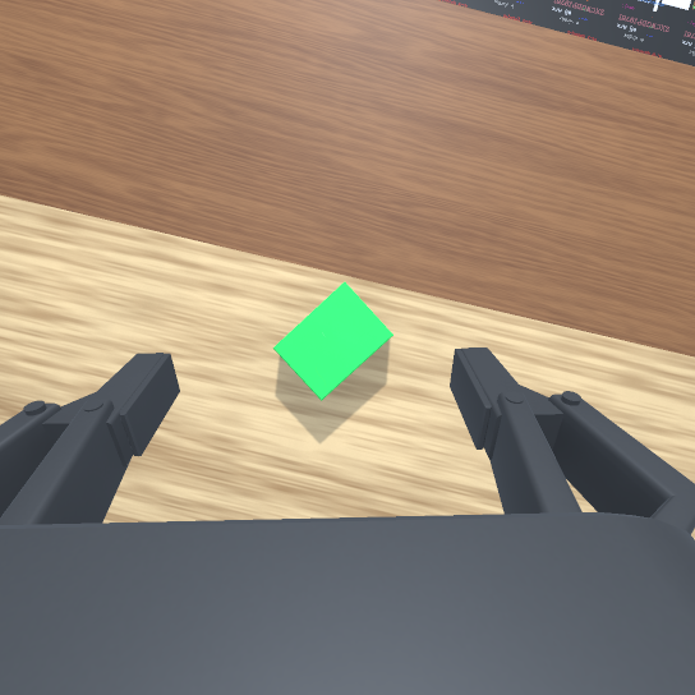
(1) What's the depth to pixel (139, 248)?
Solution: Somewhere near 26.9 cm.
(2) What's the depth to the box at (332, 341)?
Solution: Somewhere near 24.4 cm.
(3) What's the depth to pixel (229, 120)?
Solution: Somewhere near 26.4 cm.
